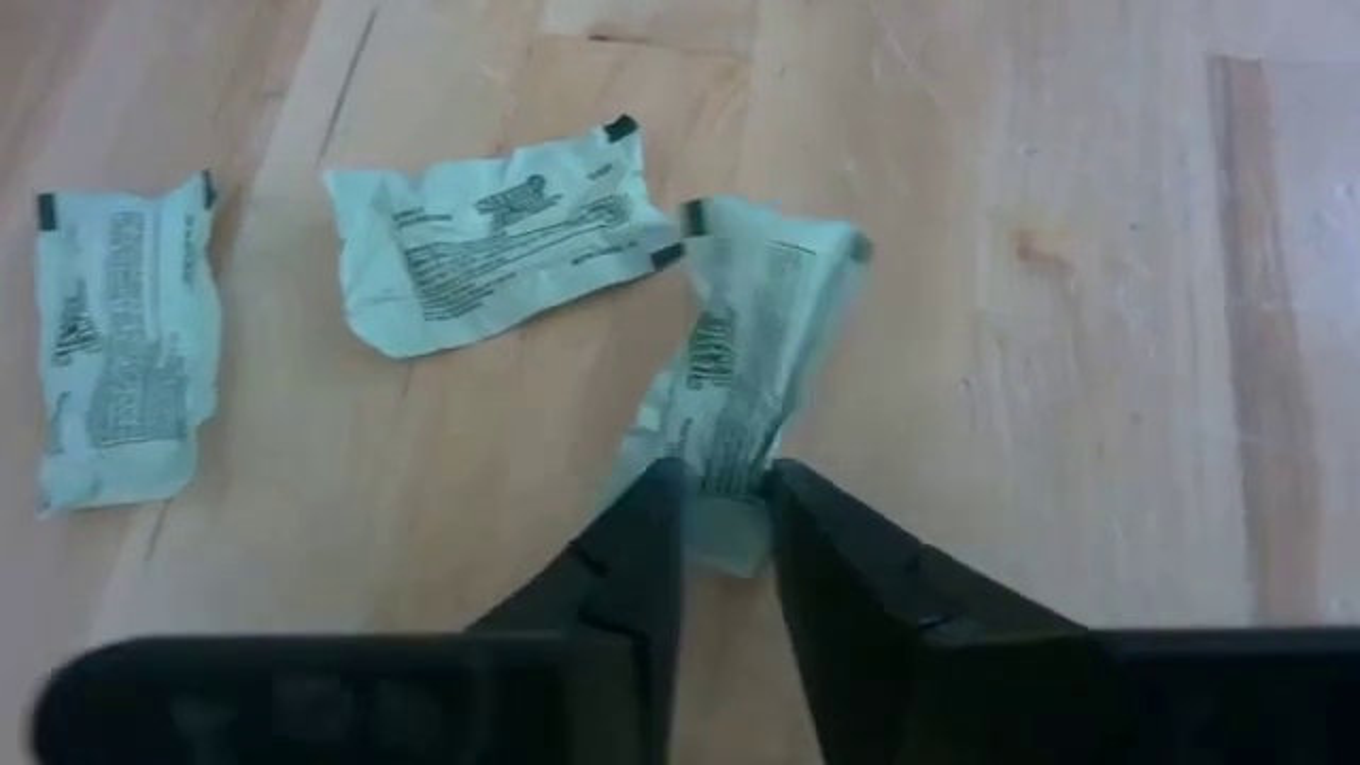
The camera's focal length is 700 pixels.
Judging from the image, the pale sachet at [483, 241] is about 5 cm long.
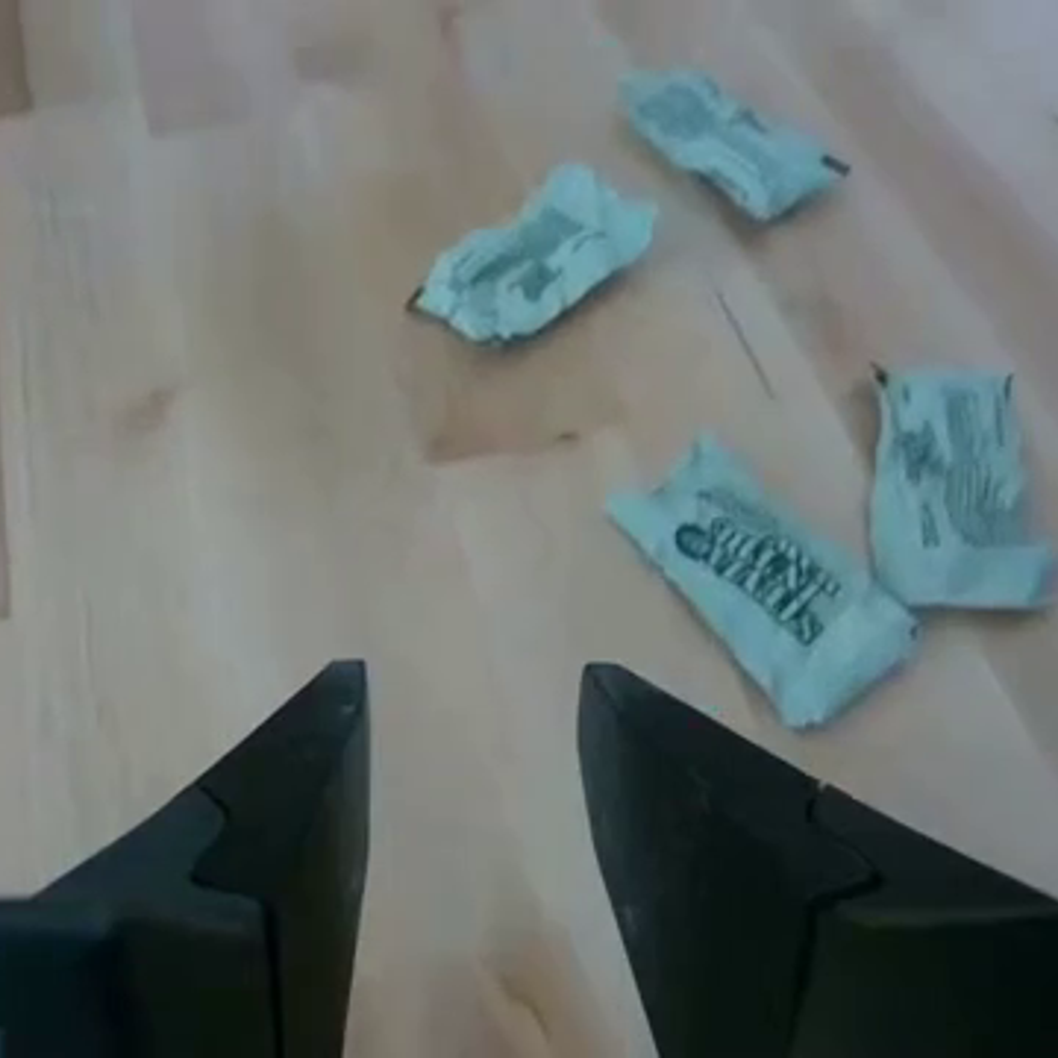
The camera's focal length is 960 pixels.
Judging from the image, the pale green paper sachet at [809, 621] is about 5 cm long.
